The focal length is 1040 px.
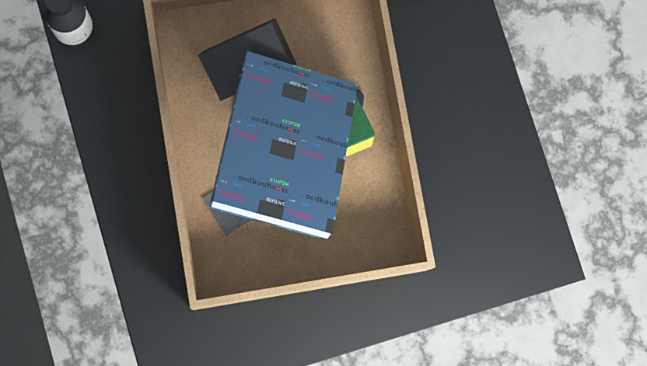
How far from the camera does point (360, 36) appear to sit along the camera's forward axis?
4.528 ft

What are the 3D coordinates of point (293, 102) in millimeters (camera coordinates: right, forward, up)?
(-36, 1262, 98)

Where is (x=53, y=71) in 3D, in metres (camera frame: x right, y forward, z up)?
(-0.550, 2.124, 0.228)

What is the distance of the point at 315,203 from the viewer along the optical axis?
121.1 centimetres

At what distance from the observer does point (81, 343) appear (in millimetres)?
2050

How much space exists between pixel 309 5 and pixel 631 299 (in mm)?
1110

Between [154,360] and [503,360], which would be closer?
[154,360]

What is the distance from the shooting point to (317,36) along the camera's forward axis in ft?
4.51

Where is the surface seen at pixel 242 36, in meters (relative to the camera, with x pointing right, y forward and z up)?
(-0.101, 1.291, 0.182)

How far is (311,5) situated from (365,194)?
26.2 cm

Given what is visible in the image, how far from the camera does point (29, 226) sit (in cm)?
207.6

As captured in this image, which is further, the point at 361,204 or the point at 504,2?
the point at 504,2

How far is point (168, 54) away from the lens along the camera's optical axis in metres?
1.36

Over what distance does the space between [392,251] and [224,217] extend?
220mm

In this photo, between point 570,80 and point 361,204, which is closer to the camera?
point 361,204

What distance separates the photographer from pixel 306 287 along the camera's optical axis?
1.26 metres

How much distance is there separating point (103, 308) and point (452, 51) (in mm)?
1001

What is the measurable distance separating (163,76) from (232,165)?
0.20 meters

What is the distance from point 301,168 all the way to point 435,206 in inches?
8.75

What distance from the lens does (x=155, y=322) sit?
51.60 inches

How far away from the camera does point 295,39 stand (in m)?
1.37
